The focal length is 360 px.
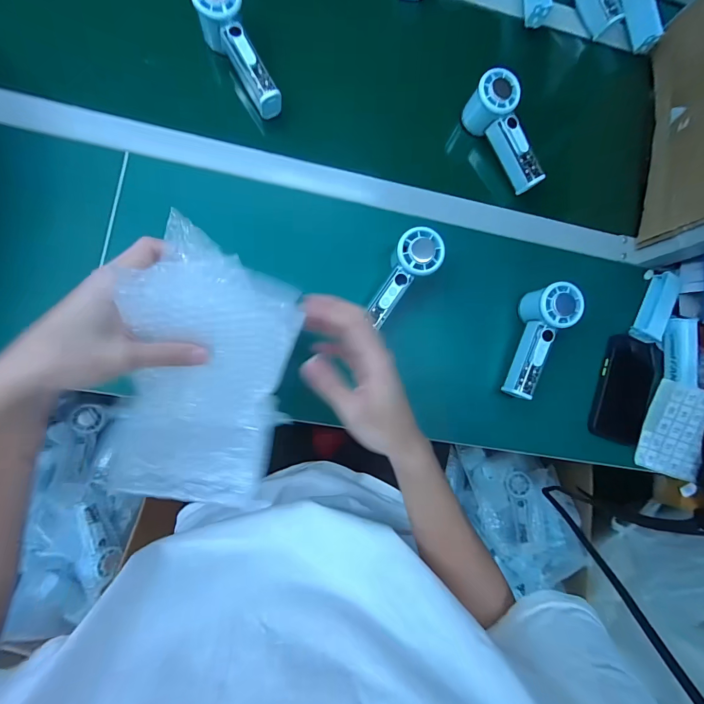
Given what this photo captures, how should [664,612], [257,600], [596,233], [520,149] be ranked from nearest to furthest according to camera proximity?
[257,600], [520,149], [596,233], [664,612]

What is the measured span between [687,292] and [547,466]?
51.8 centimetres

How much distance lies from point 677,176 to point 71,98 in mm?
864

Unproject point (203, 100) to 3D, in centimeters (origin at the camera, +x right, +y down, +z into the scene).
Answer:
(-26.4, -44.6, 63.4)

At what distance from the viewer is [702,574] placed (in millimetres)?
619

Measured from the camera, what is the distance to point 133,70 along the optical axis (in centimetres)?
56.4

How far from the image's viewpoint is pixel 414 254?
1.407 feet

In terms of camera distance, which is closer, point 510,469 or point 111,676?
point 111,676

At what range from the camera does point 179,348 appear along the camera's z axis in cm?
27.9

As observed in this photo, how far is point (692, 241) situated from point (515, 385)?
0.296 meters

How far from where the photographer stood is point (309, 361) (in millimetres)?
275

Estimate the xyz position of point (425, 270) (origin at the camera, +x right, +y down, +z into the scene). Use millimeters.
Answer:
(89, -99, 431)

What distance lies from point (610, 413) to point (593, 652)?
0.323 meters

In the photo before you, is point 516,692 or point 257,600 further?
point 257,600

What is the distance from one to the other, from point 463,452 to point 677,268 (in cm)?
53.6

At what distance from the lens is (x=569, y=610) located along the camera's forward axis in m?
0.306

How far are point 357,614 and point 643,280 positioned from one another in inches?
23.38

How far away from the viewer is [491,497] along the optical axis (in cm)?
80.7

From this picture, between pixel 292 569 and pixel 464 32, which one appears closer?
pixel 292 569

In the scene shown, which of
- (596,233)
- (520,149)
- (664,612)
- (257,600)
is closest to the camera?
(257,600)

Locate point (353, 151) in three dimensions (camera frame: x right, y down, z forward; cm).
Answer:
(0.4, -44.6, 79.3)

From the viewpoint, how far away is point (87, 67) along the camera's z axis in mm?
527

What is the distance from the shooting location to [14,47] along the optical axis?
1.560ft
